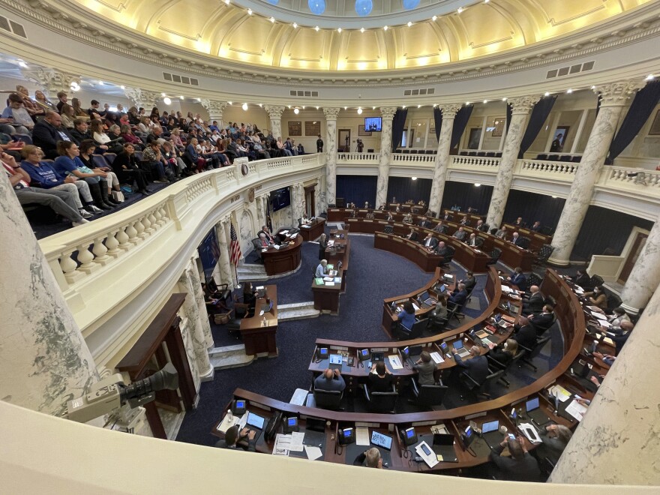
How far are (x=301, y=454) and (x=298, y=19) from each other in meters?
17.3

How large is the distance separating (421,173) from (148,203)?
15361 millimetres

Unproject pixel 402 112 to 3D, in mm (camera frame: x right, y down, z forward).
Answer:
(4278, -7958, 16047)

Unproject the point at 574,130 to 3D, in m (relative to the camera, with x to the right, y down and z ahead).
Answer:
(11.63, -5.59, 12.94)

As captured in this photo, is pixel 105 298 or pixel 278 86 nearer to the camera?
pixel 105 298

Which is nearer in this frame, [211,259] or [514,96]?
[211,259]

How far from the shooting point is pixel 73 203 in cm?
354

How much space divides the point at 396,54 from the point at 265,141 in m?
9.29

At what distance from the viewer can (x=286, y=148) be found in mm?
14781

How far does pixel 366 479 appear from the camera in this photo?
2.40 feet

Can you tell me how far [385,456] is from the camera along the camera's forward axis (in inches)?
160

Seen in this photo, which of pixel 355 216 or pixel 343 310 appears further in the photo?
pixel 355 216

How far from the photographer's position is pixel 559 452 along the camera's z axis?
3814 millimetres

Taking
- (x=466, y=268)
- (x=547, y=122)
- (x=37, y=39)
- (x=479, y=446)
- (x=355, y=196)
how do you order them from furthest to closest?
(x=355, y=196)
(x=547, y=122)
(x=466, y=268)
(x=37, y=39)
(x=479, y=446)

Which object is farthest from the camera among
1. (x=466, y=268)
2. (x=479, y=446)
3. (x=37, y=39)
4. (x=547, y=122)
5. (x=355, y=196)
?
(x=355, y=196)

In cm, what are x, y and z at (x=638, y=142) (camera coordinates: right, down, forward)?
(1222, -417, 1075)

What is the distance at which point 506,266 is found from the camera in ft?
38.1

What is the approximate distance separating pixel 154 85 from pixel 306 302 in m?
11.0

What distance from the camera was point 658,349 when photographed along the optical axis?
137cm

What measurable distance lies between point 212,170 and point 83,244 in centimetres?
562

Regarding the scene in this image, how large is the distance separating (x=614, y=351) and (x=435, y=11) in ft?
48.2

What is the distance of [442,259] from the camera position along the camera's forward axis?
1095 cm

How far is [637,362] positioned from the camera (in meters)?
1.45
